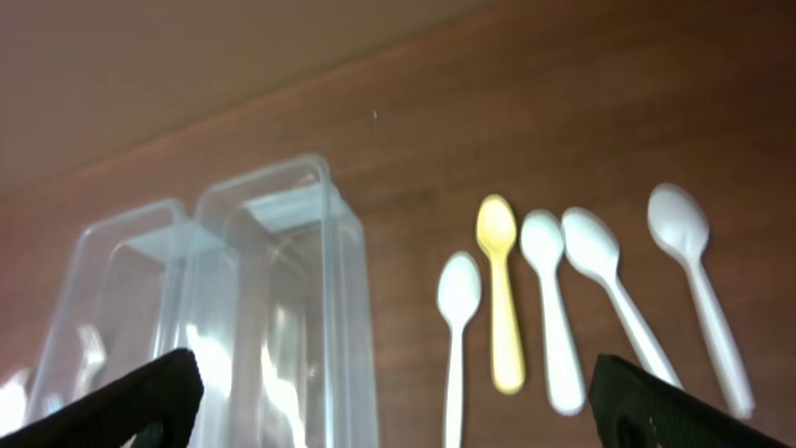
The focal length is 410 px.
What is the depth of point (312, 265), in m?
0.407
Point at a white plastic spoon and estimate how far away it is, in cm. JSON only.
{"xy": [540, 238], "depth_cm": 33.7}
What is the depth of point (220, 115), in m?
0.568
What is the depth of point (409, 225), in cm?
39.2
